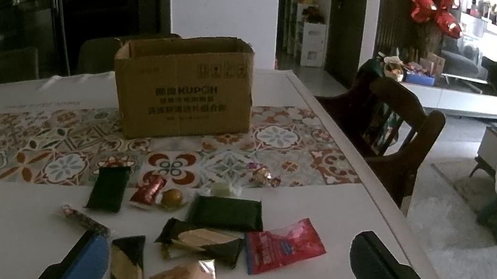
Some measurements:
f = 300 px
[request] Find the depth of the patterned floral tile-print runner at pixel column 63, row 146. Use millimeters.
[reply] 483 mm
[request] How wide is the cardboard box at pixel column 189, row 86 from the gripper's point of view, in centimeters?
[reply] 22.4 cm
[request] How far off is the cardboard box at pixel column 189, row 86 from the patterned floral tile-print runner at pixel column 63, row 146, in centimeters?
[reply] 25.9 cm
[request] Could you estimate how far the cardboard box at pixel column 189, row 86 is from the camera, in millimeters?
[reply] 473 mm
